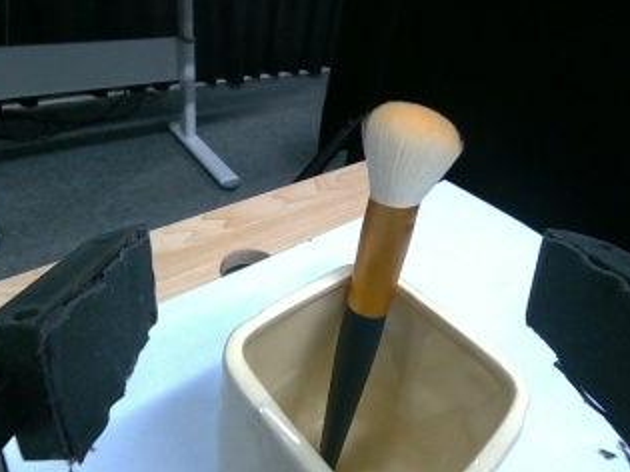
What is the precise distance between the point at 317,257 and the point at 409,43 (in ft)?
3.456

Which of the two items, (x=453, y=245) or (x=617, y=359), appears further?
(x=453, y=245)

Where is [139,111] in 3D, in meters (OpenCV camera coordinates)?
(-0.778, -0.552, 1.888)

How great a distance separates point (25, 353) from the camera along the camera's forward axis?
0.059m

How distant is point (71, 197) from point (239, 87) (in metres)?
1.209

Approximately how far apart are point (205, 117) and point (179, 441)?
1902mm

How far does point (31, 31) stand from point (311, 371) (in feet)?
6.145

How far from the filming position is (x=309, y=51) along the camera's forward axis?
252.2 centimetres

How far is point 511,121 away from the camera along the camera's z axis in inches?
37.74

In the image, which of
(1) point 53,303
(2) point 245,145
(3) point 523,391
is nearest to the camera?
(1) point 53,303

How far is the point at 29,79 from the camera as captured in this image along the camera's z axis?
1296 mm

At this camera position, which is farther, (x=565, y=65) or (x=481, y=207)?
(x=565, y=65)

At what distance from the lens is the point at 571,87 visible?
2.713 feet

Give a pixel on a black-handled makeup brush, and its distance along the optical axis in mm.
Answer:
(377, 295), 164 mm

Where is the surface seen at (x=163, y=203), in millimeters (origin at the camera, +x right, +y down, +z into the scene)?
(-499, -108, 1409)

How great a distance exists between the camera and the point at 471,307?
1.099 ft

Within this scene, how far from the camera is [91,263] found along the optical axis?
0.251ft

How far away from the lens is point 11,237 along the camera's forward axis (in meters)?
1.189
